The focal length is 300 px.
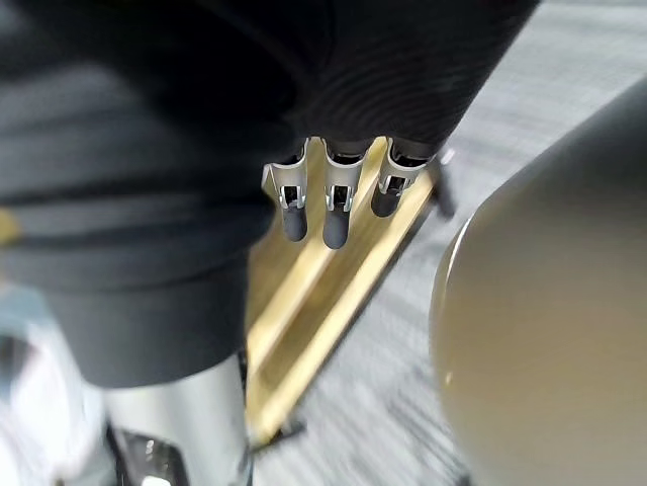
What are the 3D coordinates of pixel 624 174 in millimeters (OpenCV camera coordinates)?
(132, -35, 129)

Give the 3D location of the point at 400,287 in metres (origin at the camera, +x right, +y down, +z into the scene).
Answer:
(0.172, 0.063, 0.619)

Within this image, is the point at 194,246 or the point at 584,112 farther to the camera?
the point at 584,112

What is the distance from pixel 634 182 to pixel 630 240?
2.7 cm

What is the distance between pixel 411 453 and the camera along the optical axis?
0.545 m

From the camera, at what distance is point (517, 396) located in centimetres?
14.5

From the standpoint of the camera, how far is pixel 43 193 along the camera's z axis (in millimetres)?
43

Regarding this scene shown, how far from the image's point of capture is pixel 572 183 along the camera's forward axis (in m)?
0.142

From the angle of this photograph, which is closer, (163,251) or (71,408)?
(163,251)

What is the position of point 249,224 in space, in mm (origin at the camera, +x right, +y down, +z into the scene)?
(-13, -6, 59)

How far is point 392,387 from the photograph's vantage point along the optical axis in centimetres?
58.5

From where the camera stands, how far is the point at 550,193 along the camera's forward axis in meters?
0.146

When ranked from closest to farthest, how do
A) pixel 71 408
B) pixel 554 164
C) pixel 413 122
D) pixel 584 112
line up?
pixel 413 122 < pixel 554 164 < pixel 71 408 < pixel 584 112

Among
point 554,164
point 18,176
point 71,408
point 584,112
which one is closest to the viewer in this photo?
point 18,176

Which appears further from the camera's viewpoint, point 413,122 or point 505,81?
point 505,81

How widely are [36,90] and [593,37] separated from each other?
2.744ft

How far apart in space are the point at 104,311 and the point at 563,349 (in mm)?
165

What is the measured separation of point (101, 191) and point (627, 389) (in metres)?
0.178

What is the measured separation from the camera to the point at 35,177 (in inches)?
1.61

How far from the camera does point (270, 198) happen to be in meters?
0.064

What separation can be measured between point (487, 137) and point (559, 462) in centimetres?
60.5

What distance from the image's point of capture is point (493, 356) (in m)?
0.152

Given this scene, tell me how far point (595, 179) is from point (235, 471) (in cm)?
17.9
